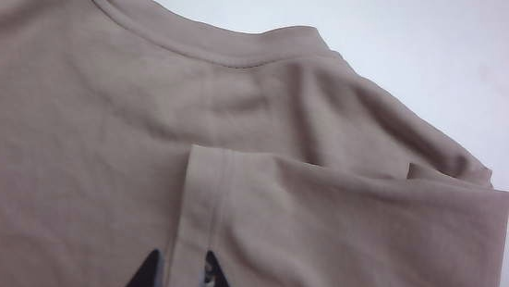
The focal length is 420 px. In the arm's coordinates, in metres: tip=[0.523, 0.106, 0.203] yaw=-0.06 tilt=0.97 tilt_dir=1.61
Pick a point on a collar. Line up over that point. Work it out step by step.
Collar: pixel (196, 39)
Where the gripper would land: (242, 264)
Offset right in the image ≈ -0.031 m
Offset up in the image ≈ 0.142 m
Image right, in the arm's axes = (cos(yaw), sin(yaw)) = (cos(-0.06), sin(-0.06)) = (0.998, -0.060)
Image up, in the arm's axes = (-sin(yaw), cos(yaw)) = (0.060, 0.998)
Move = offset right × image right + offset up × image up = -0.031 × (0.998, -0.060) + 0.142 × (0.060, 0.998) = (-0.022, 0.144) m
Target = tip + move = (0.523, 0.106) + (-0.022, 0.144) = (0.501, 0.250) m
Distance to move = √((-0.022)² + 0.144²) = 0.146 m
Lined up to begin with (within 0.02 m)? 0.146 ≥ 0.02, so no
